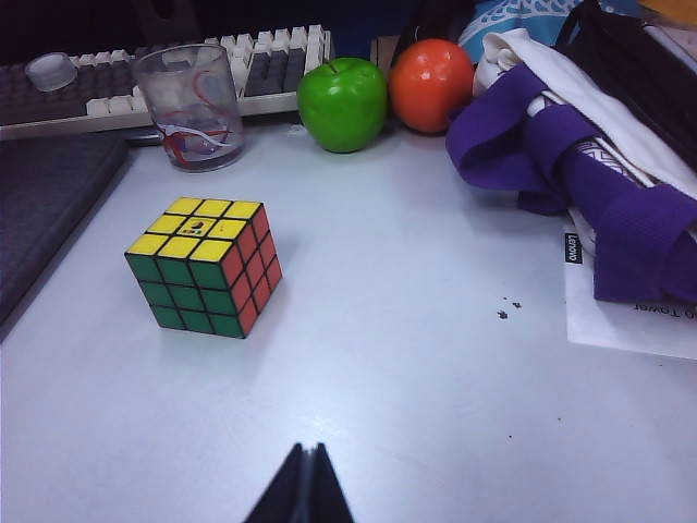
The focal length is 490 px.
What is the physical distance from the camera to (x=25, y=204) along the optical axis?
1.276 ft

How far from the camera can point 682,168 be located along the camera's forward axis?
0.915 ft

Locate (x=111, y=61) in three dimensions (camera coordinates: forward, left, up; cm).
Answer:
(55.8, 27.3, 22.2)

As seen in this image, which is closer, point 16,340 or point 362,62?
point 16,340

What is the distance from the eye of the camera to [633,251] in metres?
0.231

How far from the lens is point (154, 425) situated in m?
0.245

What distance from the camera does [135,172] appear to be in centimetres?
46.2

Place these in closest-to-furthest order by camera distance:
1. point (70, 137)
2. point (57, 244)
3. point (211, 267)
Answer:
point (211, 267) < point (57, 244) < point (70, 137)

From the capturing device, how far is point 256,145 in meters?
0.483

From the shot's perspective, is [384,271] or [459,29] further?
[459,29]

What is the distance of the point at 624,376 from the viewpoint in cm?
24.0

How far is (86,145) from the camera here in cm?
46.4

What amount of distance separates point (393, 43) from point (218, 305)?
443 mm

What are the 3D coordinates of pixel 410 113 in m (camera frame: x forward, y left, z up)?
(0.435, -0.048, 0.128)

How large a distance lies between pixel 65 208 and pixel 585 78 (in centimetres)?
39.4

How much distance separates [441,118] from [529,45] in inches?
3.75

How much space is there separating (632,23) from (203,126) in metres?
0.363
